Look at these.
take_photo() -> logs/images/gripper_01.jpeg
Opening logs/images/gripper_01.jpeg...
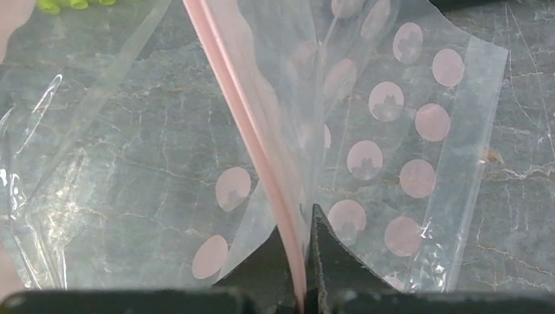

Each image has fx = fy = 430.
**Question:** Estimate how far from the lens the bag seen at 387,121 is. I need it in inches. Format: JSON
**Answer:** {"value_in": 11.2}

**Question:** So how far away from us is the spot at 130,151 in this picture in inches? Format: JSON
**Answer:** {"value_in": 10.4}

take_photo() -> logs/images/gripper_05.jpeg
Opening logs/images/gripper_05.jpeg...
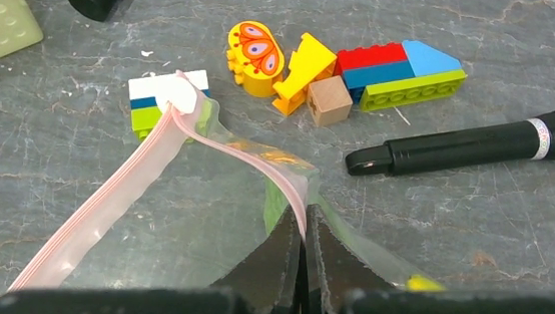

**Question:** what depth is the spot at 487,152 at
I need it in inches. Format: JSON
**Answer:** {"value_in": 14.1}

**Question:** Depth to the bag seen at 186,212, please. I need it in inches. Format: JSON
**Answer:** {"value_in": 14.1}

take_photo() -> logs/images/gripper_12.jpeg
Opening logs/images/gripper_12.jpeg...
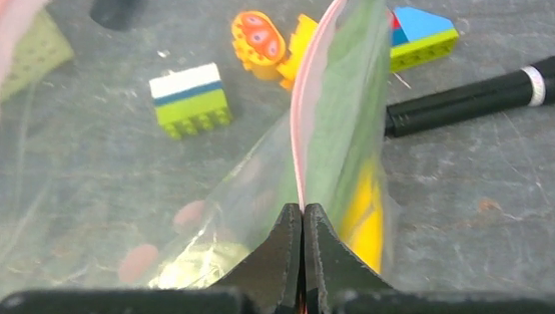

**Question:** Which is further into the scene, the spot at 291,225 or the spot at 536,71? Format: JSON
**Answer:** {"value": "spot at 536,71"}

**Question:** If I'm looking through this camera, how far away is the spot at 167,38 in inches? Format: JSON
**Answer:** {"value_in": 18.4}

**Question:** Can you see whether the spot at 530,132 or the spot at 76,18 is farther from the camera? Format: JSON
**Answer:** {"value": "spot at 76,18"}

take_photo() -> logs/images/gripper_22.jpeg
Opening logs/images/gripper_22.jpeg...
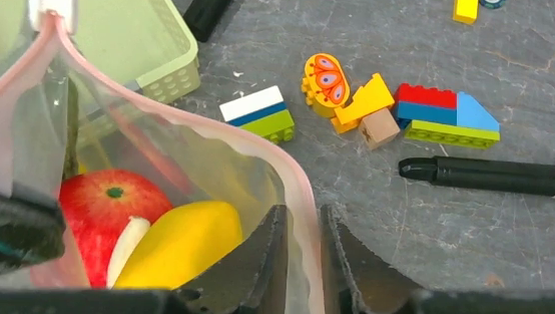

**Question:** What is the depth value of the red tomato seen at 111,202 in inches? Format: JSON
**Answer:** {"value_in": 8.7}

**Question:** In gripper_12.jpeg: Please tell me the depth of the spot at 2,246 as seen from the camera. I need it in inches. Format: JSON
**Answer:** {"value_in": 16.3}

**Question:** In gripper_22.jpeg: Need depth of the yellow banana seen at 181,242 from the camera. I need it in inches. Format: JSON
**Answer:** {"value_in": 7.4}

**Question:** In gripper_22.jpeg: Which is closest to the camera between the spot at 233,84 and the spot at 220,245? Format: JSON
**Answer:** {"value": "spot at 220,245"}

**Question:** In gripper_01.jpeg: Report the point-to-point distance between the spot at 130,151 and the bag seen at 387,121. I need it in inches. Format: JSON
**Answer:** {"value_in": 6.4}

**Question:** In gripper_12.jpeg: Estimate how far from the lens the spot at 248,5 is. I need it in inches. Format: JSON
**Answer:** {"value_in": 18.6}

